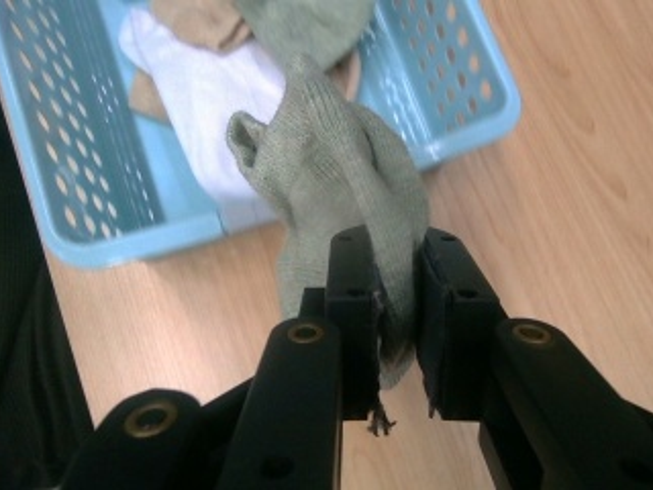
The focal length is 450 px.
Question: how far is it the point at 641,168 to the crumpled olive-green knit sock at 341,184
Report lengths in centimeters.
Answer: 27.8

Question: Tell me: the crumpled olive-green knit sock at 341,184 or the point at 311,362, which is nearer the camera?
Answer: point at 311,362

Question: Say the depth of the point at 388,39. Report lengths in centimeters.
Answer: 28.9

